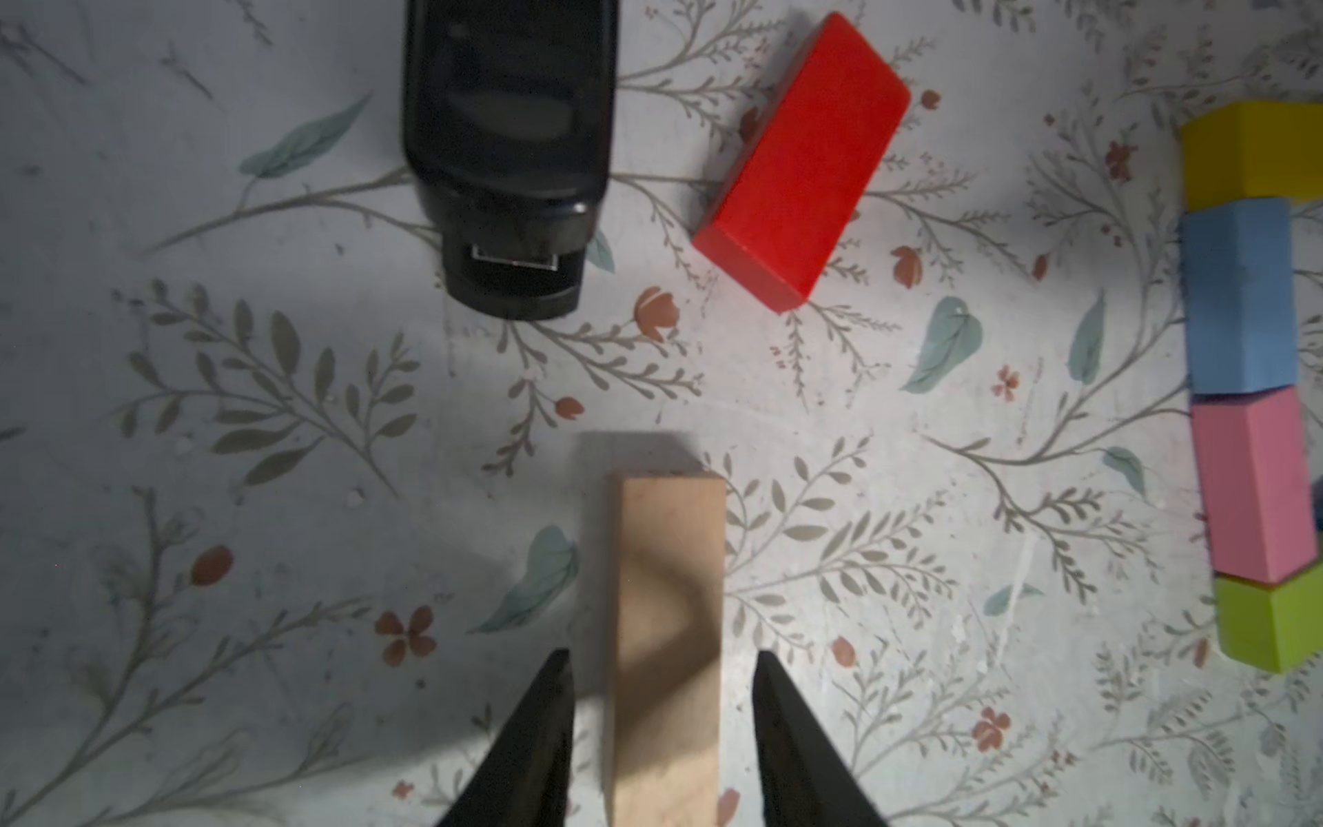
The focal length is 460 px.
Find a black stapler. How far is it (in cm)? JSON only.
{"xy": [509, 144], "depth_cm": 6.1}
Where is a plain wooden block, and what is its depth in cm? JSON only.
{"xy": [665, 630], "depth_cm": 10.1}
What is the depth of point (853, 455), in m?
0.13
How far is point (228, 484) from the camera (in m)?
0.09
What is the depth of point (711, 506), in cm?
10.3
